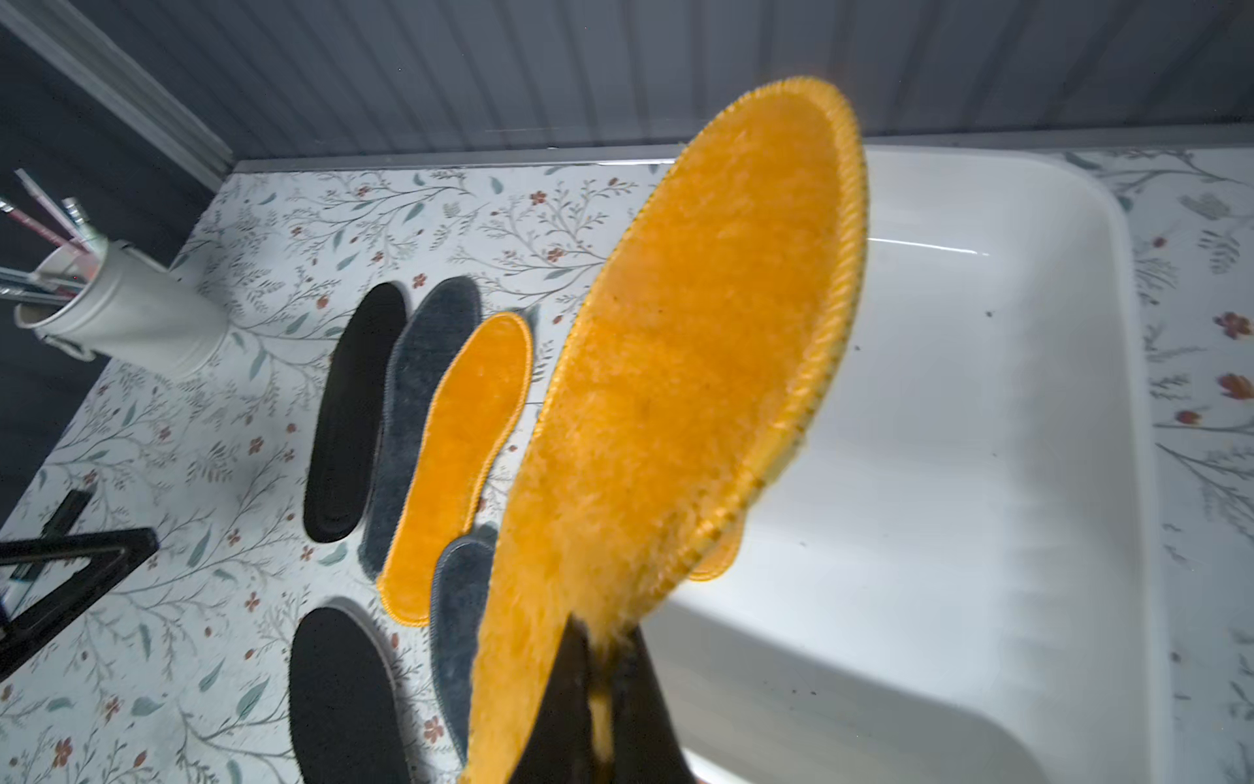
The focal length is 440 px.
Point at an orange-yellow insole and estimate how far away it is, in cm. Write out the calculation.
Pixel: (481, 393)
Opposite edges: (420, 451), (484, 480)
Size in pixels = √((484 − 420)² + (480 − 451)²) = 70 px
True size ≈ 5.8 cm
Depth = focal length × true size ÷ size in pixels = 440 × 5.8 ÷ 70 = 36.5 cm
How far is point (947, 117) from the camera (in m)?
0.37
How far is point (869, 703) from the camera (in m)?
0.24
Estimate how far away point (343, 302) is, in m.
0.47
